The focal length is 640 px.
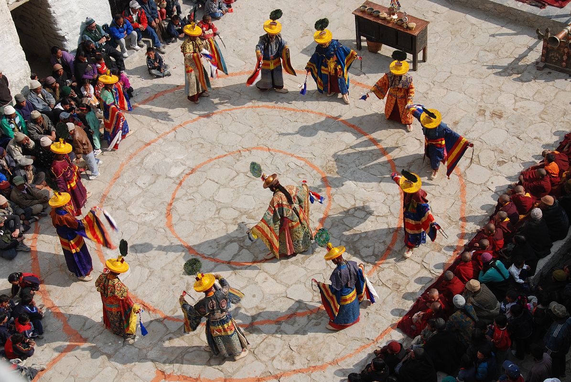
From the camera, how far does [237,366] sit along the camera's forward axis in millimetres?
10703

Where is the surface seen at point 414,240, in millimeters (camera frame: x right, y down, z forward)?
(2380, 925, 11898)

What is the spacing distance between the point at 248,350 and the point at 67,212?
4.00 meters

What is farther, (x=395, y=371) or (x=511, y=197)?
(x=511, y=197)

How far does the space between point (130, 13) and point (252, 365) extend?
10552 mm

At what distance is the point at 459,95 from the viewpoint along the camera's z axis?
15.5m

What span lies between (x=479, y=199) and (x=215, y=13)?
9.36m

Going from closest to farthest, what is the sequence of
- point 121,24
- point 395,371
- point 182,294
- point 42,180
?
point 395,371
point 182,294
point 42,180
point 121,24

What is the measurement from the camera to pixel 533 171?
12.5 metres

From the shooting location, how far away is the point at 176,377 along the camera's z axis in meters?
10.6

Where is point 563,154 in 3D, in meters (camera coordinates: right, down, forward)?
(5.49, -0.71, 12.70)

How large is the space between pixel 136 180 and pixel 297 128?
3.88 metres

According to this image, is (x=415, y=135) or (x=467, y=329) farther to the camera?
(x=415, y=135)

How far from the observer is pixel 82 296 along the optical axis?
12.0 metres

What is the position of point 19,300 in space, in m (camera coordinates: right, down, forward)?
(-4.86, 2.00, 11.73)

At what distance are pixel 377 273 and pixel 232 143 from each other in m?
4.85

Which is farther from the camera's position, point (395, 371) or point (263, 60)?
point (263, 60)

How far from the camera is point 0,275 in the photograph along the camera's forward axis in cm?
1228

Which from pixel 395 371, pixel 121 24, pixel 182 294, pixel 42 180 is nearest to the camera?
pixel 395 371

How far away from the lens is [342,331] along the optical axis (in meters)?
11.0

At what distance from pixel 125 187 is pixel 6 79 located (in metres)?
3.88

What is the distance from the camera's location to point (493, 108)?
15.1 m

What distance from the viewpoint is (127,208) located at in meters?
13.5
